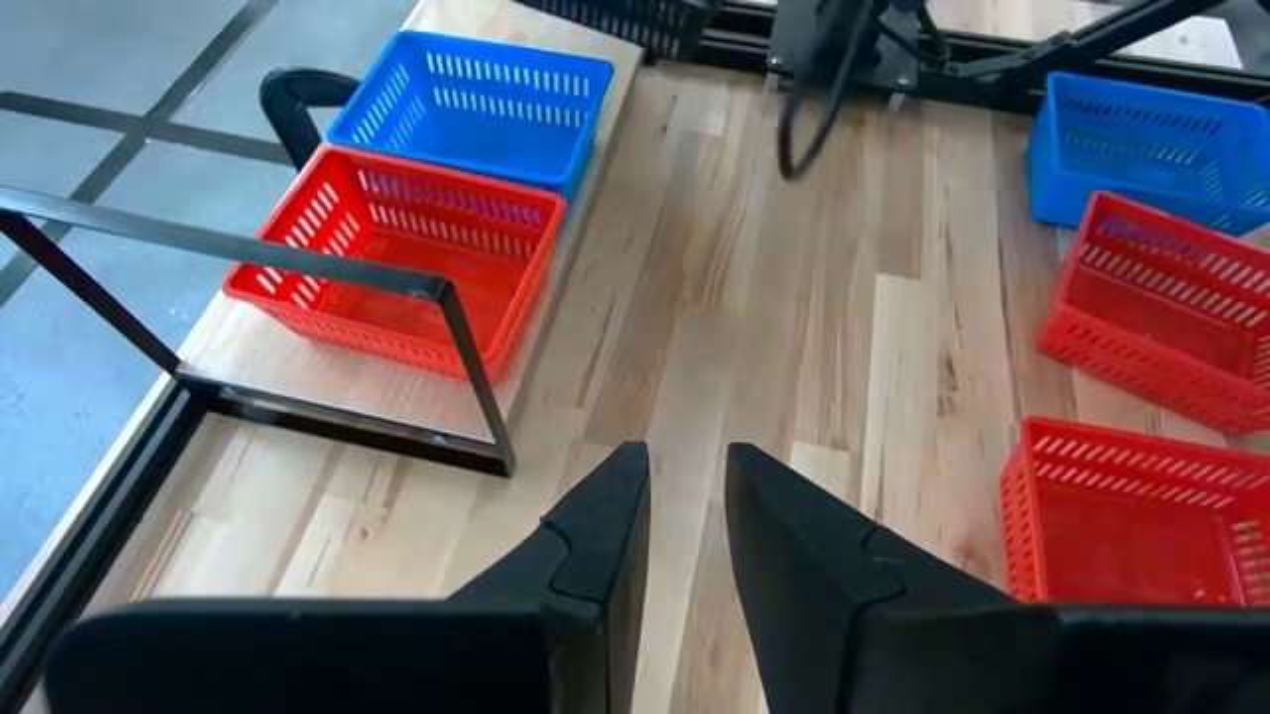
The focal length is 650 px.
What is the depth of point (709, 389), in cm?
41.9
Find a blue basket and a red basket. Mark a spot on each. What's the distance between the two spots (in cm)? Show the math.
Blue basket: pixel (1165, 147), depth ~ 50.5 cm
Red basket: pixel (1157, 324), depth ~ 44.3 cm
Difference in the image plane ~ 15.5 cm
Depth difference = 50.5 - 44.3 = 6.2 cm
Straight-line distance = sqrt(difference in the image plane**2 + depth difference**2) = sqrt(15.5**2 + 6.2**2) = 16.7 cm
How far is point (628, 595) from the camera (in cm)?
6.8
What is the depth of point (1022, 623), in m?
0.039
